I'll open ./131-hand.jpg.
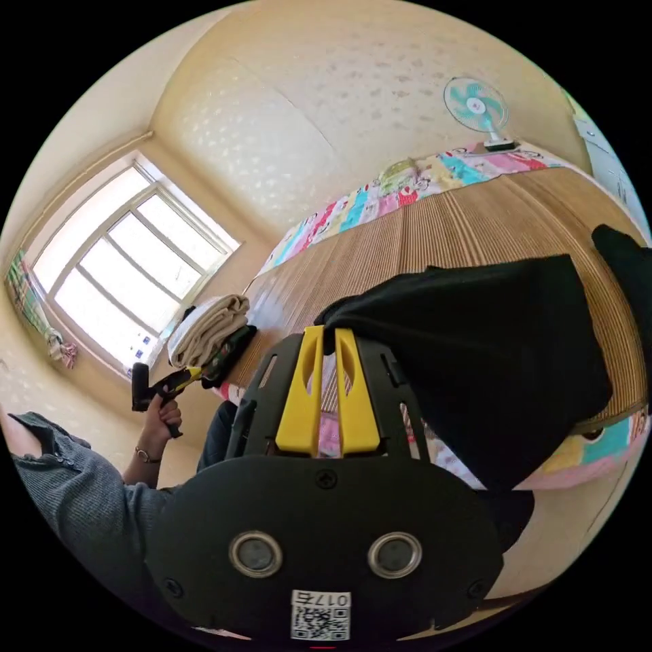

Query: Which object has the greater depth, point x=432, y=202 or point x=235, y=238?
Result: Point x=235, y=238.
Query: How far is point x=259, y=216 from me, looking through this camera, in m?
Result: ~2.18 m.
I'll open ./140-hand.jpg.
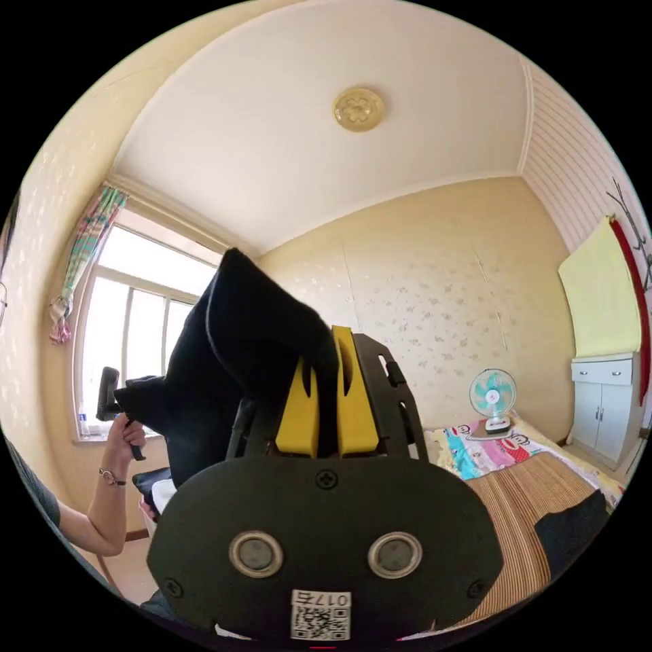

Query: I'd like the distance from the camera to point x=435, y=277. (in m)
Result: ~1.83 m.
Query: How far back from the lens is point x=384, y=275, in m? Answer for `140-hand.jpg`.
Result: ~2.12 m.
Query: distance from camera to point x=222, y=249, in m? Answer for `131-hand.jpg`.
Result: ~2.25 m.
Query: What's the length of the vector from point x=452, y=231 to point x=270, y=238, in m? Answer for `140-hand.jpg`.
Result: ~2.74 m.
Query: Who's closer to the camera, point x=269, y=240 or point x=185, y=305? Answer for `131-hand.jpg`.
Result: Point x=185, y=305.
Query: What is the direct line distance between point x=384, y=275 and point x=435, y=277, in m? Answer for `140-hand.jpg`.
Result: ~0.58 m.
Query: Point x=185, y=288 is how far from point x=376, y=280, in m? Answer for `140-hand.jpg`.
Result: ~2.64 m.
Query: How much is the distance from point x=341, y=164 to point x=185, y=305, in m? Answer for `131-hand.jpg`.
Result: ~2.28 m.
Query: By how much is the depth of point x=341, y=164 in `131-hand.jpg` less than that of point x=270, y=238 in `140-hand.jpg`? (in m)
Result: 1.55 m.
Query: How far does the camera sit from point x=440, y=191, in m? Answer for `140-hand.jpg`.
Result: ~1.80 m.
